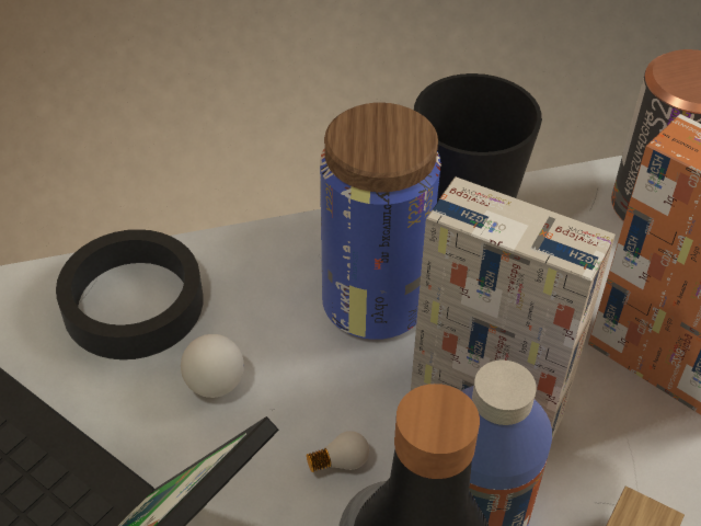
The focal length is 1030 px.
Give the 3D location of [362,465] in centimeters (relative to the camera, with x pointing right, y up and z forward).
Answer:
(0.7, -12.0, 61.4)

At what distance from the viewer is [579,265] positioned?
0.509 meters

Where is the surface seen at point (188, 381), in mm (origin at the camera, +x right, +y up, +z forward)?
(-100, -74, 636)

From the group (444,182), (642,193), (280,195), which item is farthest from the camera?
(280,195)

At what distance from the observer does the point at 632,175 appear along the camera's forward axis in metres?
0.730

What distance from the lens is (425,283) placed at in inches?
22.29

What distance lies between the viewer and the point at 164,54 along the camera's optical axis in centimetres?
191.5

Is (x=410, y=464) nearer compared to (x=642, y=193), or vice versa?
(x=410, y=464)

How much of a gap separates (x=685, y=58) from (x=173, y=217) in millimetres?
1061

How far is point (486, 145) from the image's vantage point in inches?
28.76

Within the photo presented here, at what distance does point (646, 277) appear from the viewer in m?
0.615

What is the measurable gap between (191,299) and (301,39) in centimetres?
134.4

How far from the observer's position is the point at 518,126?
70.1 cm

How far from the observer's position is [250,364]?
674mm

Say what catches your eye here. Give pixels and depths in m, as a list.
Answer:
- box [505,292]: 0.539 m
- bulb [341,453]: 0.608 m
- bottle [507,443]: 0.515 m

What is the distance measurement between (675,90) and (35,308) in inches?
17.75

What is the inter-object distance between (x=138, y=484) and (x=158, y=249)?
0.600 ft
